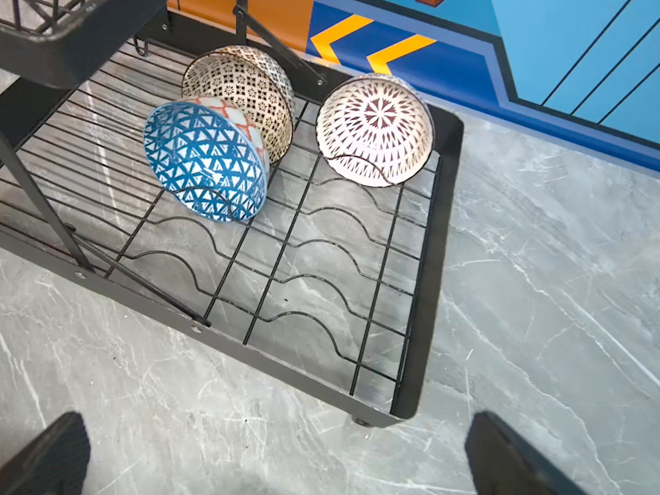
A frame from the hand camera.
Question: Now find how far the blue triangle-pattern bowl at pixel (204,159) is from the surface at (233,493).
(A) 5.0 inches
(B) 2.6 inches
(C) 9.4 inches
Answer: C

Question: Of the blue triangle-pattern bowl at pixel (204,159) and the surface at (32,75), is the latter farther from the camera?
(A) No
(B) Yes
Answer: A

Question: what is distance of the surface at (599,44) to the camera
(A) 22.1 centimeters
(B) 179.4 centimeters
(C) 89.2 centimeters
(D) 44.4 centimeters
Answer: D

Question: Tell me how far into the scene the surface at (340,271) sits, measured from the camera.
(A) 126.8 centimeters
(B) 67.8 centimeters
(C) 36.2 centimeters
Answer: C

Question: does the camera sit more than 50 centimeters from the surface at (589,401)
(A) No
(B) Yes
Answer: A

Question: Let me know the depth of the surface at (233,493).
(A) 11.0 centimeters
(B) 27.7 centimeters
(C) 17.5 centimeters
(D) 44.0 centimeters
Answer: B

